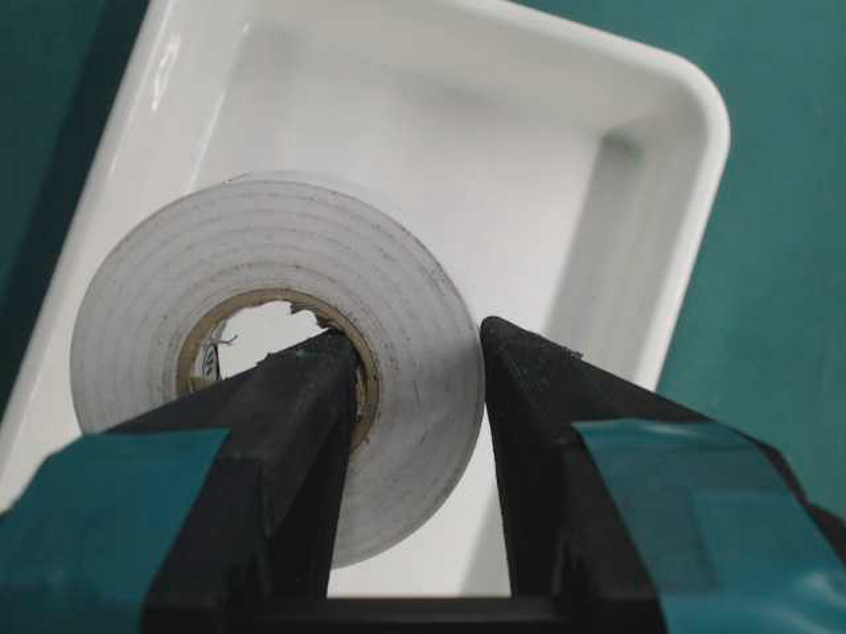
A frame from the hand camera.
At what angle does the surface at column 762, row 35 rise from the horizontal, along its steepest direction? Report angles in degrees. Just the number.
0

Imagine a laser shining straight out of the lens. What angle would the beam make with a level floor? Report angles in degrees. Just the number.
87

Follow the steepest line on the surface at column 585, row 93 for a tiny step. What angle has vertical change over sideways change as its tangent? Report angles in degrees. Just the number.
72

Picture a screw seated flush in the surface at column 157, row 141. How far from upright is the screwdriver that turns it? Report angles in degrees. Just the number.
74

